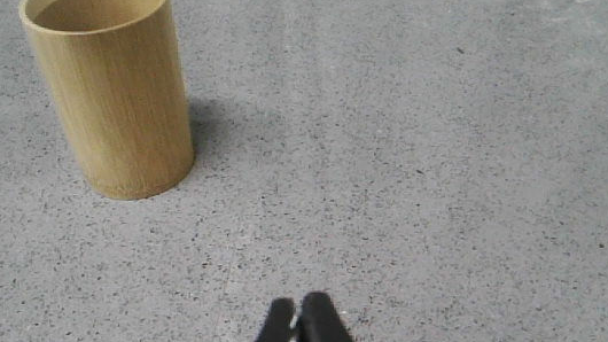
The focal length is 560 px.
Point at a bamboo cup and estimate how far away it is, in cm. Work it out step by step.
Location: (100, 94)
Endpoints: (51, 93), (180, 72)
Apparent size = √((180 - 51)² + (93 - 72)²) = 131 px
Actual size ≈ 7.6 cm
Distance = focal length × actual size / apparent size = 560 × 7.6 / 131 = 32.5 cm
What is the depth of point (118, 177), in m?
0.37
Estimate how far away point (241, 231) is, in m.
0.37
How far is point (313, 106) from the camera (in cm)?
46.4
